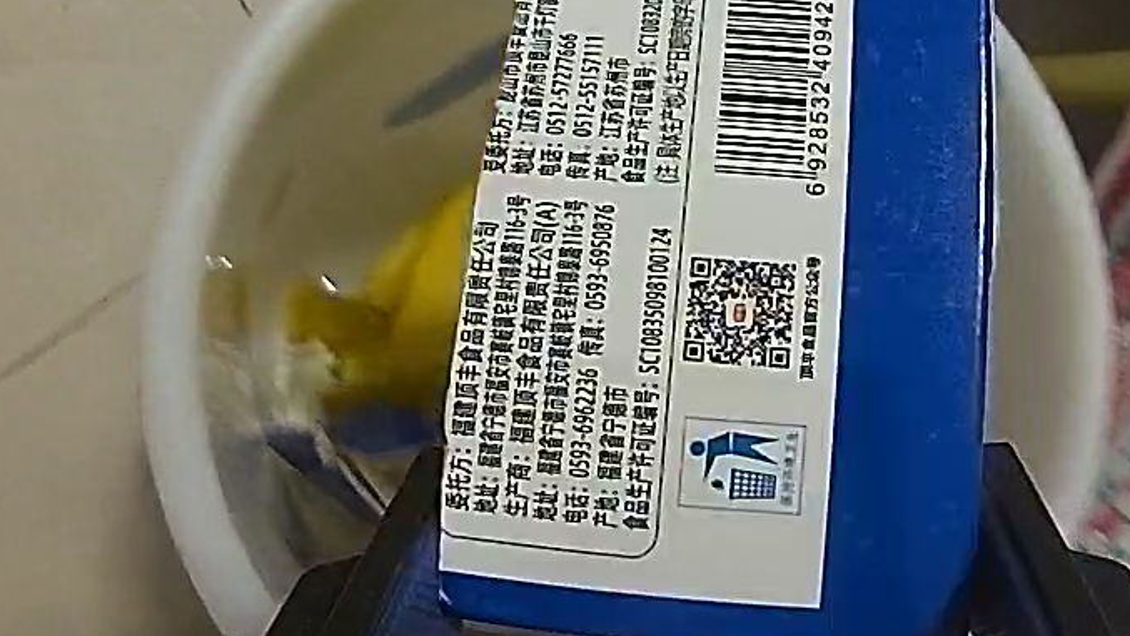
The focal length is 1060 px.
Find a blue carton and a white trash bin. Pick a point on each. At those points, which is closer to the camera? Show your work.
Blue carton: at (735, 249), depth ≈ 9.7 cm
White trash bin: at (219, 149), depth ≈ 15.6 cm
Depths: 9.7 < 15.6
Closer to the camera: blue carton
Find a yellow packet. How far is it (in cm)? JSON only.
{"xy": [404, 307], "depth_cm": 25.0}
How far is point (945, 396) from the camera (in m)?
0.095
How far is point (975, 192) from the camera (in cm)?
9.9
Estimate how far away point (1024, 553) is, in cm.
8.6
